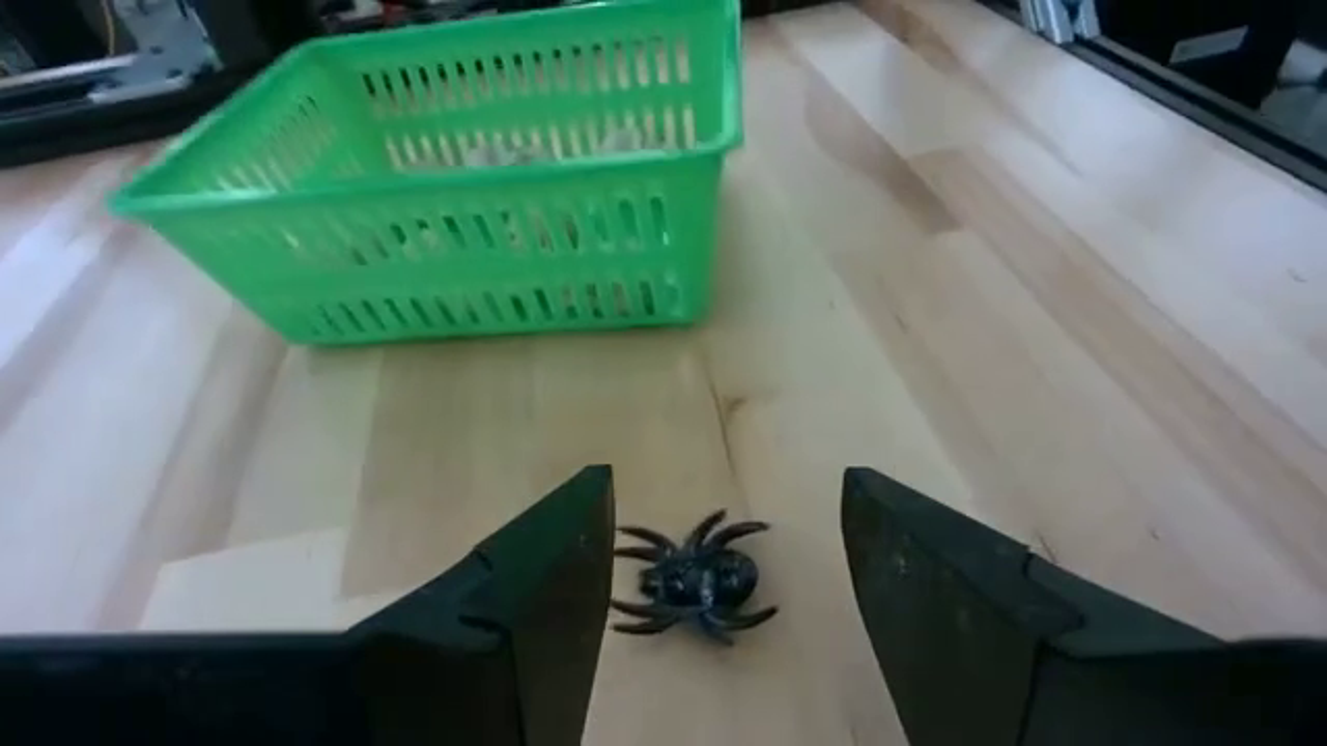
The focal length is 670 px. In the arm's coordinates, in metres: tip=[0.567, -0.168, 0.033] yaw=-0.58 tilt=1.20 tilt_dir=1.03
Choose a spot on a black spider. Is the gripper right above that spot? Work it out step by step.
Black spider: pixel (697, 583)
Going straight down, the gripper lands at: (739, 584)
Offset right in the picture ~ -0.008 m
Offset up in the picture ~ 0.001 m
Picture right, in the arm's axes = (cos(yaw), sin(yaw)) = (cos(-0.58), sin(-0.58)) = (0.836, -0.548)
Picture up, in the arm's axes = (-sin(yaw), cos(yaw)) = (0.548, 0.836)
Move = offset right * picture right + offset up * picture up = -0.008 * (0.836, -0.548) + 0.001 * (0.548, 0.836) = (-0.006, 0.005) m
Target = tip + move = (0.567, -0.168) + (-0.006, 0.005) = (0.561, -0.163) m
Distance to move = sqrt((-0.006)**2 + 0.005**2) = 0.008 m
Lined up (within 0.02 m)? 0.008 < 0.02, so yes
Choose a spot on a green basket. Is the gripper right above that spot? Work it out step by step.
Green basket: pixel (376, 245)
Going straight down, the gripper lands at: (739, 584)
Offset right in the picture ~ -0.080 m
Offset up in the picture ~ 0.074 m
Picture right, in the arm's axes = (cos(yaw), sin(yaw)) = (cos(-0.58), sin(-0.58)) = (0.836, -0.548)
Picture up, in the arm's axes = (-sin(yaw), cos(yaw)) = (0.548, 0.836)
Move = offset right * picture right + offset up * picture up = -0.080 * (0.836, -0.548) + 0.074 * (0.548, 0.836) = (-0.026, 0.106) m
Target = tip + move = (0.567, -0.168) + (-0.026, 0.106) = (0.541, -0.062) m
Distance to move = sqrt((-0.026)**2 + 0.106**2) = 0.109 m
Lined up (within 0.02 m)? 0.109 >= 0.02, so no
